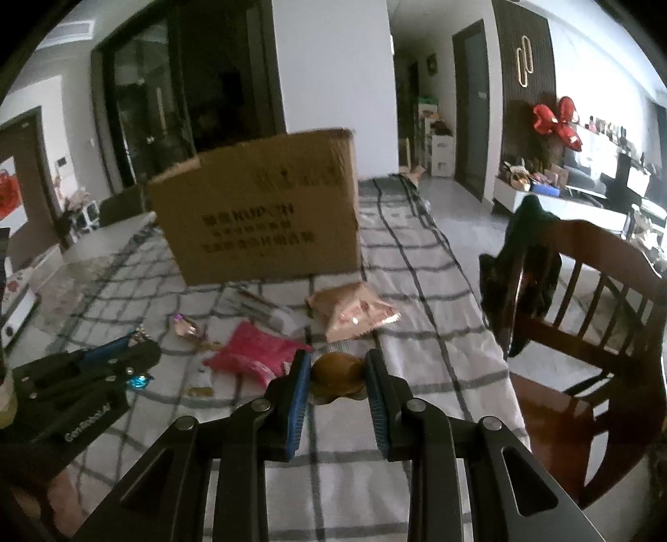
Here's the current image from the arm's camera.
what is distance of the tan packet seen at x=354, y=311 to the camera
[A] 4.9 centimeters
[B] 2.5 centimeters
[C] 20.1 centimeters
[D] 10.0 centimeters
[C] 20.1 centimeters

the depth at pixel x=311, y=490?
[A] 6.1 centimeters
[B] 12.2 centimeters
[B] 12.2 centimeters

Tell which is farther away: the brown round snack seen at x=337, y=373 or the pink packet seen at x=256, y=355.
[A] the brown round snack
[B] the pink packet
[B] the pink packet

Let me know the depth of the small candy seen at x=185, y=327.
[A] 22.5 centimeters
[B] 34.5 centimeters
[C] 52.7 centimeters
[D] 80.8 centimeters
[A] 22.5 centimeters

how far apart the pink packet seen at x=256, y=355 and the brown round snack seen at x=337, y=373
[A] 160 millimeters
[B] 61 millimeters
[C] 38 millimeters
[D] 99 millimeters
[D] 99 millimeters

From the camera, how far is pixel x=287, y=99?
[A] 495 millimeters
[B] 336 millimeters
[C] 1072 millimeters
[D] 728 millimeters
[C] 1072 millimeters

